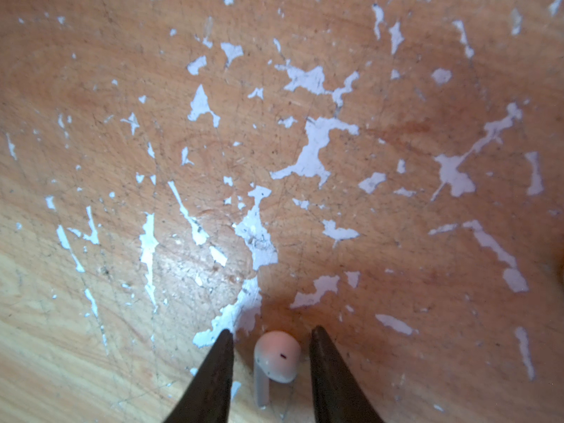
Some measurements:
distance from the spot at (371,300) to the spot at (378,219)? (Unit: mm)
31 mm
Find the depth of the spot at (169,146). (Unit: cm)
9.9 cm
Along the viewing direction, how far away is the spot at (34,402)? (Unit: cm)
11.3 cm
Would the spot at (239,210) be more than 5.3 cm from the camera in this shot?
yes
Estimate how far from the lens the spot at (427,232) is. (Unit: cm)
9.4 cm
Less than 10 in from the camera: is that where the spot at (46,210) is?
yes
